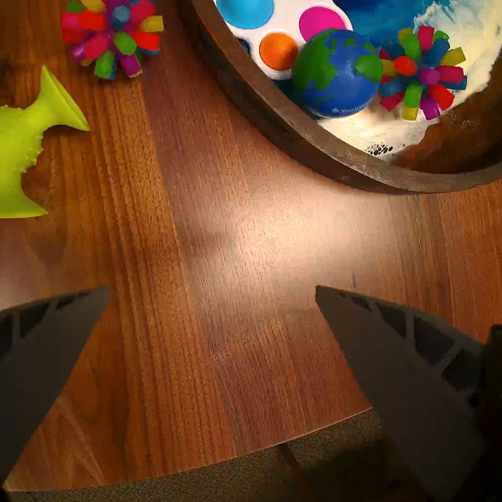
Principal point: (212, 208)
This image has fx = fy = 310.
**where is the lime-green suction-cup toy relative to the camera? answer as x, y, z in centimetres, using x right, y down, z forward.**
(-14.4, -5.1, 20.3)

